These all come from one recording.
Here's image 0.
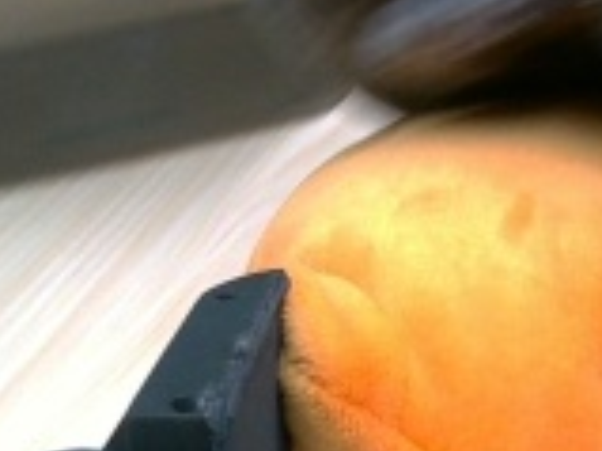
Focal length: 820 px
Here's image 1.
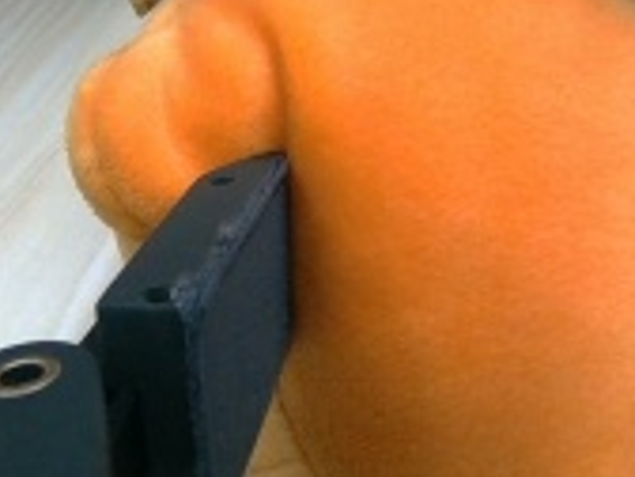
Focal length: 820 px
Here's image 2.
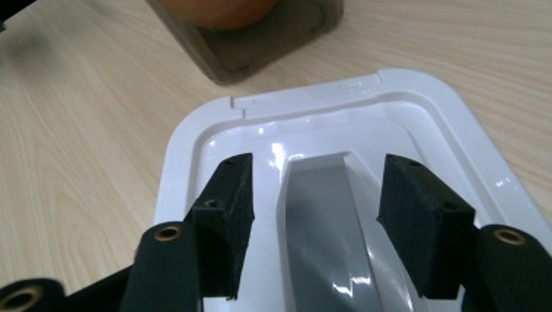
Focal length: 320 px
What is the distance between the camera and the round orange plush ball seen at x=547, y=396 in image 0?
About 9 cm.
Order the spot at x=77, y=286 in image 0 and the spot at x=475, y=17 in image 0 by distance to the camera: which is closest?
The spot at x=475, y=17 in image 0 is nearer the lens.
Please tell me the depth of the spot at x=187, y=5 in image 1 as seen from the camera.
It's about 10 cm away.
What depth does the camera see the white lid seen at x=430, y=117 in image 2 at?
Its depth is about 18 cm.
